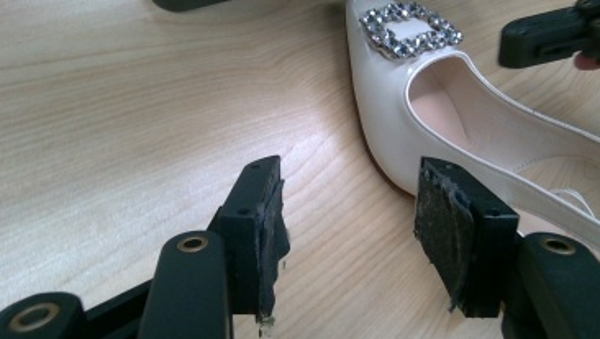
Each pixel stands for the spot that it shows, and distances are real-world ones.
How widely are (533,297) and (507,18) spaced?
1.128ft

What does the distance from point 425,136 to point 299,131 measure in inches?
2.61

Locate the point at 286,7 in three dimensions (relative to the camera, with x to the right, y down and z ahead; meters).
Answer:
(-0.009, -0.103, 0.229)

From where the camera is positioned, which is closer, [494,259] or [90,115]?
[494,259]

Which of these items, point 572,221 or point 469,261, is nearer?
point 469,261

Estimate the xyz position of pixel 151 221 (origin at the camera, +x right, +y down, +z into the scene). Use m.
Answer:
(-0.063, 0.022, 0.152)

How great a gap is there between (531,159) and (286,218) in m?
0.14

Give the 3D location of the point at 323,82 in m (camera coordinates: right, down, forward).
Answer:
(0.015, -0.052, 0.216)

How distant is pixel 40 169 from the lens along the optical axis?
0.15m

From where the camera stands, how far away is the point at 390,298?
0.18m

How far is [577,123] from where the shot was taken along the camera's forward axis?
0.985ft

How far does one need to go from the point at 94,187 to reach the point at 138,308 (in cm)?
9.7

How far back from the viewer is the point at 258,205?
80 mm

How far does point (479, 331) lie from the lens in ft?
0.61

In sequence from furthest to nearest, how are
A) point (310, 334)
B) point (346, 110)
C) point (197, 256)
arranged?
1. point (346, 110)
2. point (310, 334)
3. point (197, 256)

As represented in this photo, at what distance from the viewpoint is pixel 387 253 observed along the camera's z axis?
0.19 meters

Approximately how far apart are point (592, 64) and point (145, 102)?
0.25 metres

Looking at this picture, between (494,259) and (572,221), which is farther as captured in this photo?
(572,221)

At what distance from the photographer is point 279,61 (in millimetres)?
210

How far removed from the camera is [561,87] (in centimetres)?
31.3

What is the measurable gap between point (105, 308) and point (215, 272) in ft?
0.08

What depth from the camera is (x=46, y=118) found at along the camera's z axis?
0.505ft

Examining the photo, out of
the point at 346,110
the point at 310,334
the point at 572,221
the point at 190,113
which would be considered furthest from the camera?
the point at 346,110
